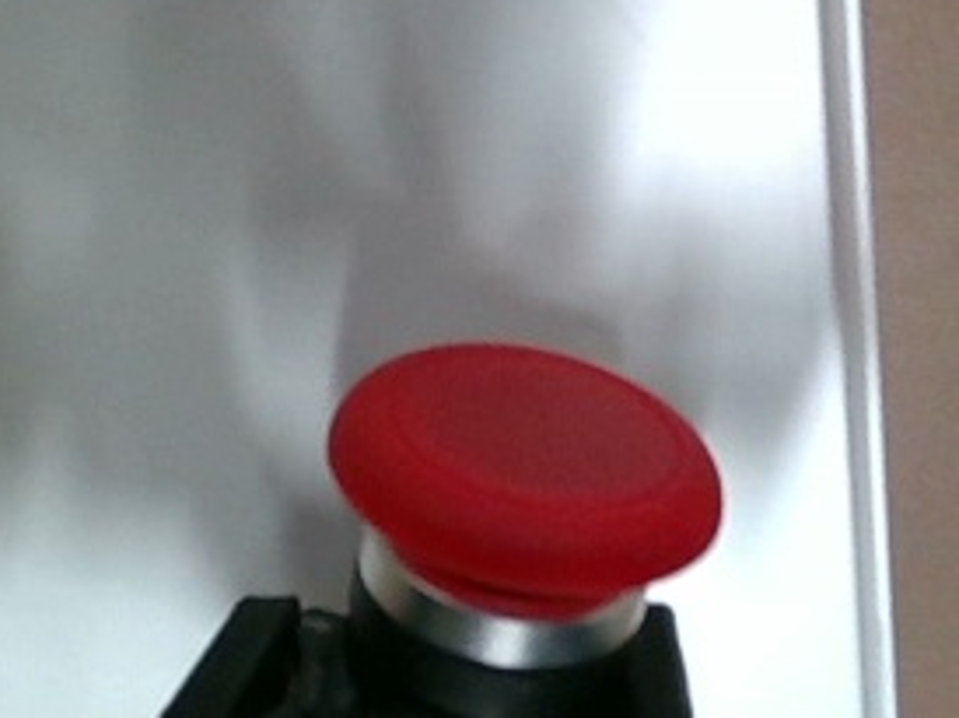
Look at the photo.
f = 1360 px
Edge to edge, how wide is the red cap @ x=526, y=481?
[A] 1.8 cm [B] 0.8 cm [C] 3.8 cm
C
